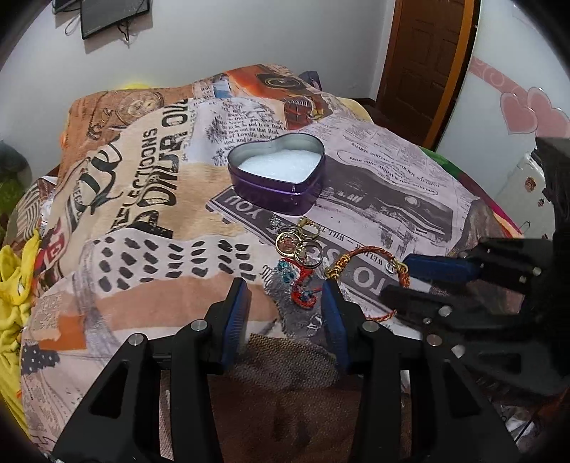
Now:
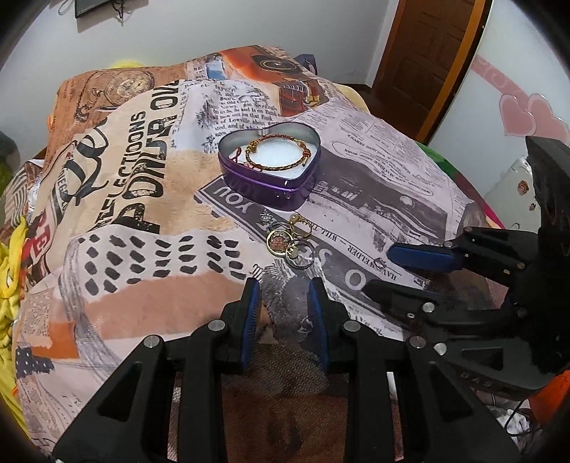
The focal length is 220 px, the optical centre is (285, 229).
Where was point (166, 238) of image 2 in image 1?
[179, 242]
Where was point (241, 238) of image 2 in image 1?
[251, 241]
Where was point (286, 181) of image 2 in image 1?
[292, 186]
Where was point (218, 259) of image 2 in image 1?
[229, 261]
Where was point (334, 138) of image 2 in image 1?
[339, 147]
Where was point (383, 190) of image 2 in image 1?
[388, 192]
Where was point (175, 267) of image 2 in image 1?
[187, 269]
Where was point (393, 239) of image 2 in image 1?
[401, 236]
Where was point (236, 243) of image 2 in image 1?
[246, 246]
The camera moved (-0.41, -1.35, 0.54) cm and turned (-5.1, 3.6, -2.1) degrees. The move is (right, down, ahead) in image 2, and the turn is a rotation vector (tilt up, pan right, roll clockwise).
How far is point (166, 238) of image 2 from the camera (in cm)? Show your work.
Same point in image 1: (179, 242)
Lens distortion: too large to triangulate
Depth by eye ≈ 14.8 cm
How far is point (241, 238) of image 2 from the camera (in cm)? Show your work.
Same point in image 1: (251, 241)
Lens distortion: small
Corrected for the turn = (251, 241) rotated by (5.1, -3.6, 2.1) degrees = (237, 220)
Disparity in y = 220 − 238 = -18 px
Pixels from centre = 220 − 229 = -9 px
Depth = (focal length × move down − pixels from centre × move ahead) ÷ disparity = (220 × (-1.35) − (-9) × 0.54) ÷ (-18) = (-297 − (-4.86)) ÷ (-18) = -292.14 ÷ (-18) = 16.2 cm
